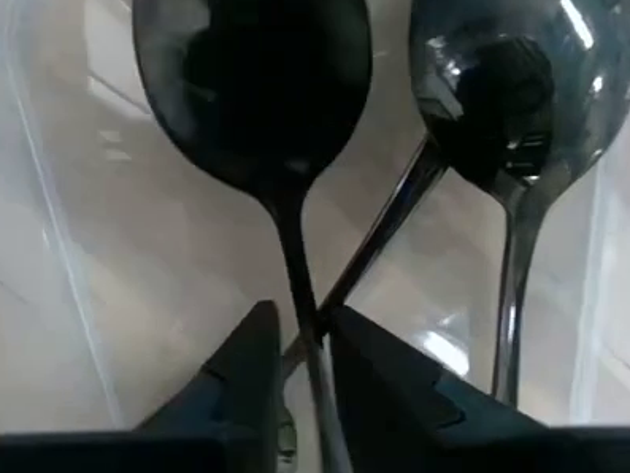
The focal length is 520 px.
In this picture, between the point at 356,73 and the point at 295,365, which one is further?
the point at 295,365

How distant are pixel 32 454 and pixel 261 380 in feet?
0.13

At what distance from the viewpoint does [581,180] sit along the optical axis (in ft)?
0.40

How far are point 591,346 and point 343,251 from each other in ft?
0.23

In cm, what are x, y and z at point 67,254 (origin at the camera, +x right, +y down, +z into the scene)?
(-5.7, 0.4, 11.3)

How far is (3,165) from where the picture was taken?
10.4 cm

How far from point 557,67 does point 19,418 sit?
145 millimetres

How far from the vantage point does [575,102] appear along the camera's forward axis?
9.1 centimetres

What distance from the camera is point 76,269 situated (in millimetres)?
115

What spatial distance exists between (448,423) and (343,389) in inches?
1.31

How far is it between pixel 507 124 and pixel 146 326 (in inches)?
3.54

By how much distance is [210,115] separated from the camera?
0.300 ft

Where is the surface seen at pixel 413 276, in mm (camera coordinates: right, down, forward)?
(23, 10, 125)

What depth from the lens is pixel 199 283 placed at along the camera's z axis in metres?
0.12

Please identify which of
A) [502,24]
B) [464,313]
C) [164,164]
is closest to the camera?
[502,24]

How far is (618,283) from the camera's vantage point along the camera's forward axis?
133 mm

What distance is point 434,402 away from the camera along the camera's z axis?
0.07 meters

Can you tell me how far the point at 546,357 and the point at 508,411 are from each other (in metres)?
0.08

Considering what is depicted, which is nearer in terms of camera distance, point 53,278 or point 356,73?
point 356,73

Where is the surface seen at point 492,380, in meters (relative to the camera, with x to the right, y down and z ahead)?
(0.044, 0.036, 0.132)

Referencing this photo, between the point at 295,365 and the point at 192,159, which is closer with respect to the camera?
the point at 192,159

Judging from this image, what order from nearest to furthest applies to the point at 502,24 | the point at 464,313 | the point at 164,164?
1. the point at 502,24
2. the point at 164,164
3. the point at 464,313

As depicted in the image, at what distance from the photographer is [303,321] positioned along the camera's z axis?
0.11 metres
